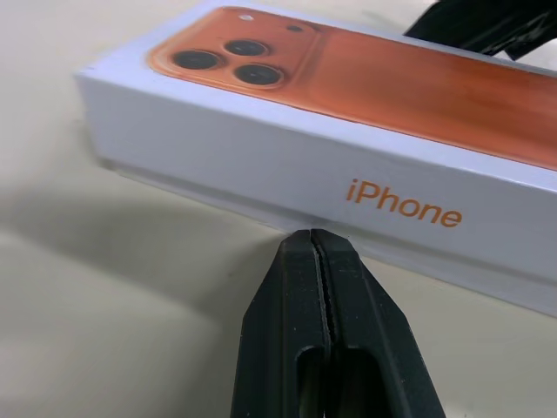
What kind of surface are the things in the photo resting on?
They are on a plain, smooth, pale off-white surface.
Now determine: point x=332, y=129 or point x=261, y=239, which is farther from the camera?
That's point x=261, y=239.
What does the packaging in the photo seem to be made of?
It seems to be made of smooth white cardboard.
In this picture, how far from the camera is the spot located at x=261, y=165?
Close to 3.6 inches.
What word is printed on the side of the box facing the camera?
The word "iPhone" is printed on it in orange letters.
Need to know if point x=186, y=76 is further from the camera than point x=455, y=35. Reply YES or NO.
NO.
